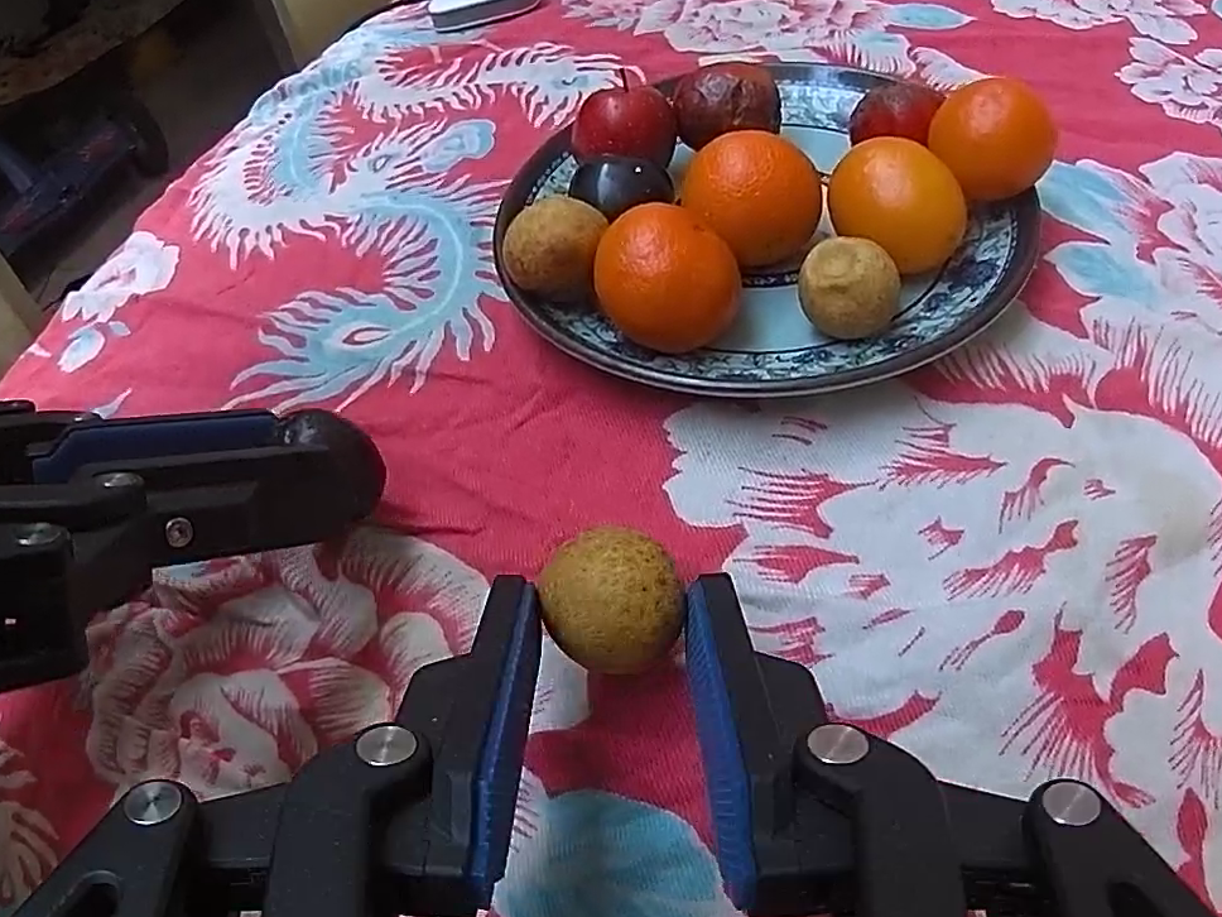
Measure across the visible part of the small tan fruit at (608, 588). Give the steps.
Actual size ≈ 2.3 cm
Edges: (593, 528), (631, 672)
Size in pixels = √((631 - 593)² + (672 - 528)²) = 149 px
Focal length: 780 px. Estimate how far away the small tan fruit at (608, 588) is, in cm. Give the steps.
Depth = focal length × actual size / size in pixels = 780 × 2.3 / 149 = 12.0 cm
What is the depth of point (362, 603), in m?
0.156
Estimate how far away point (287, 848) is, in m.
0.060
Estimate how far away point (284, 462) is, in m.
0.130
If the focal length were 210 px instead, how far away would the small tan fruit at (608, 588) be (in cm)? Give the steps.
Depth = focal length × actual size / size in pixels = 210 × 2.3 / 149 = 3.2 cm
